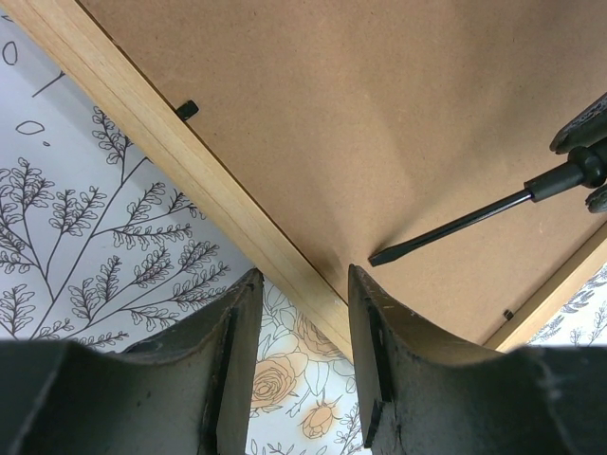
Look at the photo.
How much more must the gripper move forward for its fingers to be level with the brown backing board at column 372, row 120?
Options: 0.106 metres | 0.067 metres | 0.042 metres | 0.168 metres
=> 0.042 metres
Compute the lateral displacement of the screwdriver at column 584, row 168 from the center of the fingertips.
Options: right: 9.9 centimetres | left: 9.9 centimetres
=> right: 9.9 centimetres
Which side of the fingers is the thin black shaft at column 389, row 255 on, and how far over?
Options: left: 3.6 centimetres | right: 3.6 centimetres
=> right: 3.6 centimetres
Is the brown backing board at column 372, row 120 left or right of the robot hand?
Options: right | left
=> right
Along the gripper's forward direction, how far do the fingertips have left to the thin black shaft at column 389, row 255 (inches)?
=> 0.4 inches
